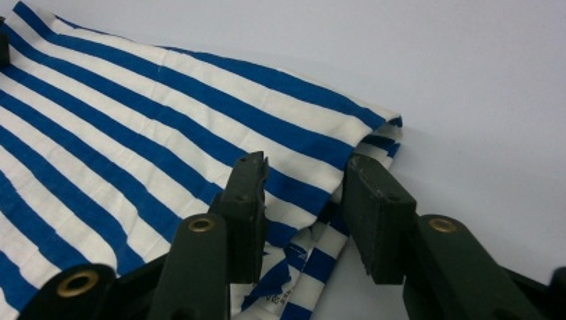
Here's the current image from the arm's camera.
### Does the point at (380,128) sit beyond the 0.067 m mark from the camera? Return a boolean.
true

### Does the point at (175,184) sit beyond the 0.06 m mark from the camera? Return a boolean.
true

### Does the point at (42,197) sit beyond the 0.3 m mark from the camera? Return a boolean.
false

### Does the point at (509,150) sit beyond the 0.05 m mark from the camera? Return a boolean.
true

